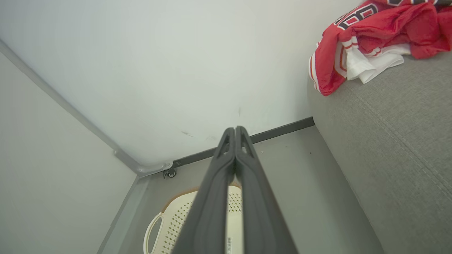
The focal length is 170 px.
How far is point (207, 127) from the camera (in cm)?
71.3
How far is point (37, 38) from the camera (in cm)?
51.3
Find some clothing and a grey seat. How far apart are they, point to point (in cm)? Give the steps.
Clothing: pixel (382, 25), depth ≈ 22.0 cm
Grey seat: pixel (383, 118), depth ≈ 23.1 cm
Difference in the image plane ≈ 12.4 cm
Depth difference = 23.1 − 22.0 = 1.1 cm
Straight-line distance = √(difference in the image plane² + depth difference²) = √(12.4² + 1.1²) = 12.4 cm
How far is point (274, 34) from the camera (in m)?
0.48
